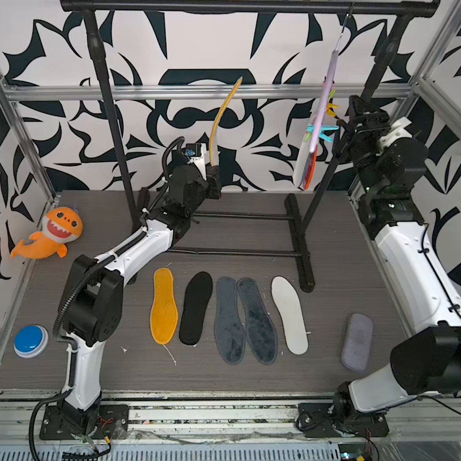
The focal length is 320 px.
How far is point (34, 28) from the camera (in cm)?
82.6
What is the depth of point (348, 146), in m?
0.636
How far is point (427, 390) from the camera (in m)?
0.460
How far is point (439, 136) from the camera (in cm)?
87.2
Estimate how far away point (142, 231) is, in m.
0.621
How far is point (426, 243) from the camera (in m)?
0.513
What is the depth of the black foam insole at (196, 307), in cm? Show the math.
Edge pixels: (189, 345), (202, 269)
Physical size: about 23.5 cm
Apparent size = sqrt((202 - 189)^2 + (345 - 269)^2) = 77 px
Distance = focal length * physical size / apparent size = 320 * 23.5 / 77 = 97.7 cm
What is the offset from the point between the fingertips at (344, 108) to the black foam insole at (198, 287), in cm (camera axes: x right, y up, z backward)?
-29.9, -43.5, -29.9
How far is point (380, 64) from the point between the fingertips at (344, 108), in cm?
9.7
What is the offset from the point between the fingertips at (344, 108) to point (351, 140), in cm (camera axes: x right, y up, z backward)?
-1.5, -8.5, 5.8
